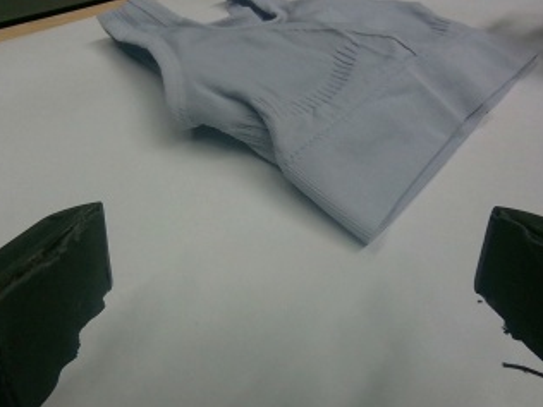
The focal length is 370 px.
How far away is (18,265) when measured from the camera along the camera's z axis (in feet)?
0.199

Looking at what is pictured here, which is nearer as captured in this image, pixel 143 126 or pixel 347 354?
pixel 347 354

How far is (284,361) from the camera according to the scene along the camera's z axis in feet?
0.466

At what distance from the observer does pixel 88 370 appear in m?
0.136

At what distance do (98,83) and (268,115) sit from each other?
0.174 meters

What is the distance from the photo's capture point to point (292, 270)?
172mm

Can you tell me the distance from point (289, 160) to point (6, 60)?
29.5 centimetres

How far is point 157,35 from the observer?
28.0 centimetres

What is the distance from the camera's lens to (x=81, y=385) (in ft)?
0.433

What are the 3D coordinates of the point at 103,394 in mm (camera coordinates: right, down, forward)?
(-60, 68, 130)

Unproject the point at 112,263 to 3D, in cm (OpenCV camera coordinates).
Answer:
(-7.4, 2.8, 17.1)

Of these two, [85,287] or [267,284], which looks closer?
[85,287]

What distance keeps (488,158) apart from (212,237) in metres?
0.182

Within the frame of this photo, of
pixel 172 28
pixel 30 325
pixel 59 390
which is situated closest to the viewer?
pixel 30 325

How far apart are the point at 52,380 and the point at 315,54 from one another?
25.9cm

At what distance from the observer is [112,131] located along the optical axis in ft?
0.816

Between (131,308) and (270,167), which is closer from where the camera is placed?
(131,308)

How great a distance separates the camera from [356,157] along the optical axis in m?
0.211

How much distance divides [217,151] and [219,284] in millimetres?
98

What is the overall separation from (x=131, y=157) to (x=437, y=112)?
0.201 meters

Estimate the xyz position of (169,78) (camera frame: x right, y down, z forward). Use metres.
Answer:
(-0.063, -0.077, 0.228)

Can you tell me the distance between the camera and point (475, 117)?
27.2 cm

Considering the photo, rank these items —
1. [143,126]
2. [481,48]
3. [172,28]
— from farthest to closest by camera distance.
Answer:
[481,48]
[172,28]
[143,126]
